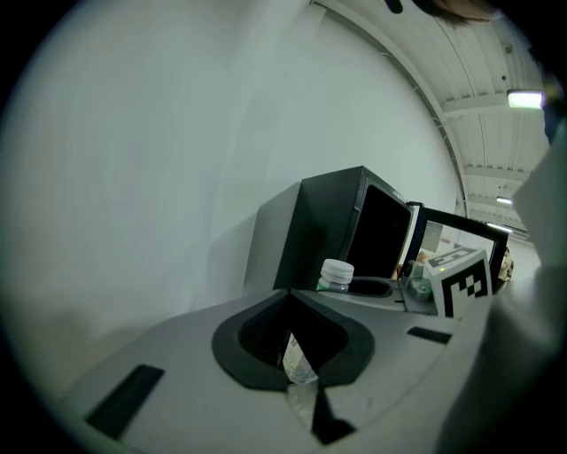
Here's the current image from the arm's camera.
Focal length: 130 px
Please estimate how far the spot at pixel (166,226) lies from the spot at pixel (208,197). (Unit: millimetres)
about 204 mm

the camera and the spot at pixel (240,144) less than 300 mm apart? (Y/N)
N

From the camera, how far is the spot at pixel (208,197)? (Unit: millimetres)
about 445 mm

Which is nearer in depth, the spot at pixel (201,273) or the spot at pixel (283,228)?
the spot at pixel (201,273)

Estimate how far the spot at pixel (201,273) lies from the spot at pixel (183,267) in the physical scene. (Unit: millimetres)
about 78 mm

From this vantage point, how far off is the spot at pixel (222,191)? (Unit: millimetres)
about 459 mm

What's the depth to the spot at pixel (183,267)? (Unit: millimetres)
about 459 mm

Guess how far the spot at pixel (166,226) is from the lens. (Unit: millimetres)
about 412 mm

